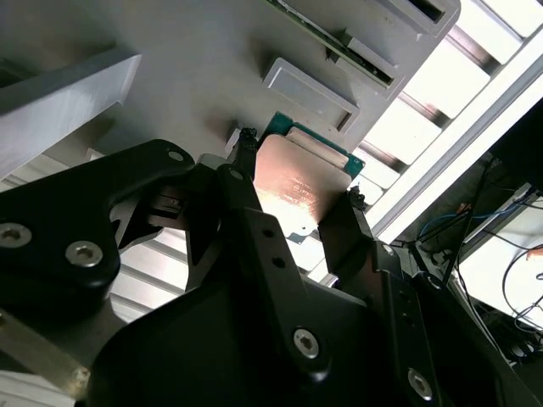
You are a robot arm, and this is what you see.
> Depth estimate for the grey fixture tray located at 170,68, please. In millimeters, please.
approximately 196 millimeters
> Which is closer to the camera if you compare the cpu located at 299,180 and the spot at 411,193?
the cpu located at 299,180
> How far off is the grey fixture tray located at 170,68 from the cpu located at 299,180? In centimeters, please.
approximately 11.3 centimeters
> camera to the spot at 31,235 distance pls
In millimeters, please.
approximately 62 millimeters
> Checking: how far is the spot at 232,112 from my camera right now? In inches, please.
approximately 8.3 inches
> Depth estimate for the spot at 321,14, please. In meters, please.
approximately 0.179 meters
